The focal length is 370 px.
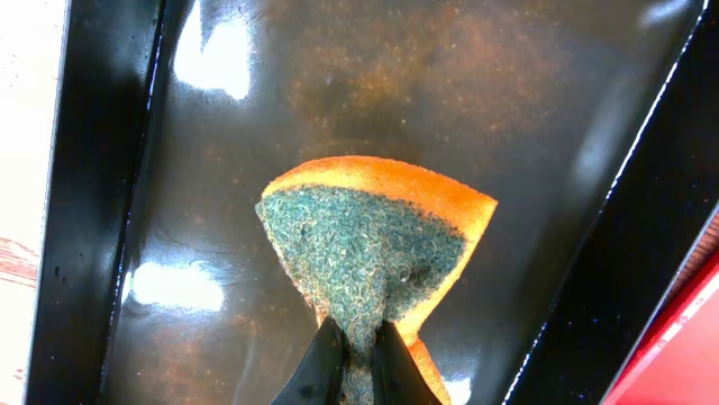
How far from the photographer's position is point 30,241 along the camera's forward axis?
0.483 ft

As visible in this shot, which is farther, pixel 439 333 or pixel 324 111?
pixel 439 333

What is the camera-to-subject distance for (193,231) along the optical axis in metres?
0.142

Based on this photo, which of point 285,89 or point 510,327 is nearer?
point 285,89

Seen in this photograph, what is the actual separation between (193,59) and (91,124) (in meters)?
0.039

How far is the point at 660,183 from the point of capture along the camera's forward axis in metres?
0.122

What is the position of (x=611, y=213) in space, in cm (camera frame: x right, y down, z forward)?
(9.6, 0.4, 13.8)

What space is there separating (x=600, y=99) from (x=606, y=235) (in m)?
0.051

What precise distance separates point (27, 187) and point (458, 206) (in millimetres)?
163

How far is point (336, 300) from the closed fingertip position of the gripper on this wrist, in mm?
14

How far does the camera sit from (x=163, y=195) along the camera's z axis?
138mm

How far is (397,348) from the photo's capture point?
7.2 cm

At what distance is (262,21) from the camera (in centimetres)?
12.3

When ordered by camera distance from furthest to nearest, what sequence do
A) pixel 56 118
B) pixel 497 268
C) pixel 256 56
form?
pixel 497 268 → pixel 256 56 → pixel 56 118

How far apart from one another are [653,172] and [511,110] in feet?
0.173

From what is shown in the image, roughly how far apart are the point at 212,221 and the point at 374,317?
8.5 cm

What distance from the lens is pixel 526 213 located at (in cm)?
14.4

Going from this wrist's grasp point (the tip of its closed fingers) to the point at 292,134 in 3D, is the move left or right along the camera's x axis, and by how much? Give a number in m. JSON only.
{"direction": "left", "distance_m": 0.024}

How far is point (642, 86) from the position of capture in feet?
0.432

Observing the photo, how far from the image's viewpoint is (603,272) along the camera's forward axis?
0.135m

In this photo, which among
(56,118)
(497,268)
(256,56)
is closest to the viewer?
(56,118)

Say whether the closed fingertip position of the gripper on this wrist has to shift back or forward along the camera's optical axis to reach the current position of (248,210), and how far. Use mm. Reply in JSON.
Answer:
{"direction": "forward", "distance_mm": 45}

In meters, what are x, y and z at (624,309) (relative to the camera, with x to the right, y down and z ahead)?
(0.090, 0.036, 0.123)

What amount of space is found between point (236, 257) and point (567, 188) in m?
0.133

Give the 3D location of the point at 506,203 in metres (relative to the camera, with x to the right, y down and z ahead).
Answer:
(0.057, 0.000, 0.142)

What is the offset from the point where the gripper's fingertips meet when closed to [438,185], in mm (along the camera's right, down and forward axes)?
(22, -39, 4)

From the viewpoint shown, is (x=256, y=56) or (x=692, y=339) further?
(x=692, y=339)
